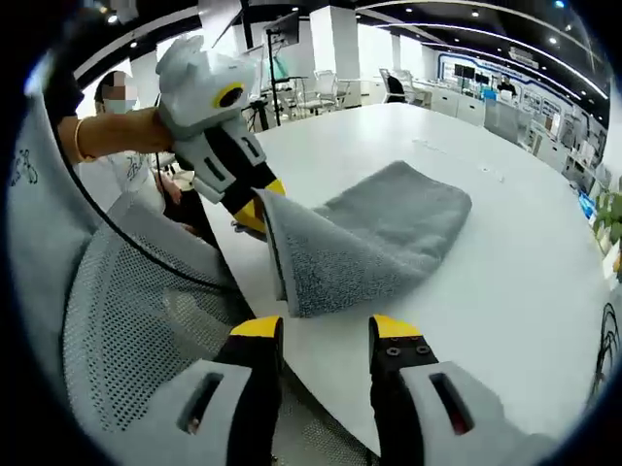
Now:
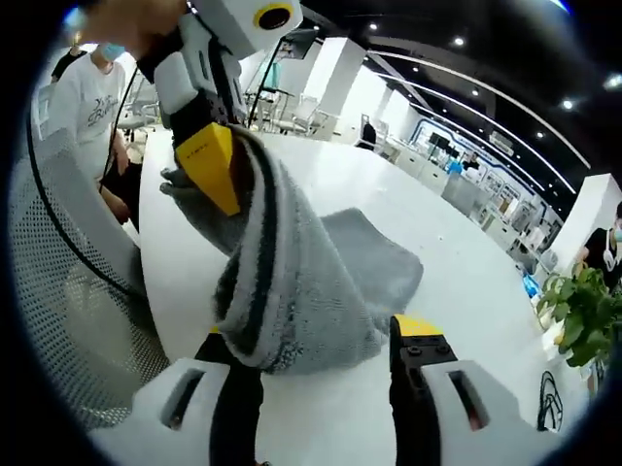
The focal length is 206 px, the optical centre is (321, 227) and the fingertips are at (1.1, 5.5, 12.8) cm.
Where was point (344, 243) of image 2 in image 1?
[391, 193]
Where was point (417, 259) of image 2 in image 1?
[463, 193]
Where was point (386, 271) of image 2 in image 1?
[432, 209]
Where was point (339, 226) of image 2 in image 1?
[387, 179]
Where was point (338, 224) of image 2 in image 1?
[385, 178]
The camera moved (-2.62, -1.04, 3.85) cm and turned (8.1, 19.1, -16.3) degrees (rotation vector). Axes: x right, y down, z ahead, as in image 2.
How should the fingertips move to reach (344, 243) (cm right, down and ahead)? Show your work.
In image 1: (391, 193)
Lens distortion: too large to triangulate
Depth by eye ≈ 29.9 cm
Right of the camera = (x − centre x) × depth ÷ focal length = (344 − 321) × 29.9 ÷ 206 = 3.3 cm
Down from the camera = (y − centre y) × depth ÷ focal length = (243 − 227) × 29.9 ÷ 206 = 2.3 cm
From the fingertips = (right, down, depth) − fingertips = (3.3, 2.3, 29.9) − (1.1, 5.5, 12.8) = (2.2, -3.2, 17.1) cm
If I closed now, would that point be between the fingertips? no
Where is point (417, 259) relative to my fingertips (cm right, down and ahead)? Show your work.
In image 1: (463, 193)
Lens distortion: too large to triangulate
Depth by eye ≈ 32.1 cm
Right of the camera ≈ 16.3 cm
Down from the camera ≈ 5.5 cm
From the fingertips = (right, down, depth) − fingertips = (16.3, 5.5, 32.1) − (1.1, 5.5, 12.8) = (15.2, 0.0, 19.3) cm
If I closed now, would that point be between the fingertips? no
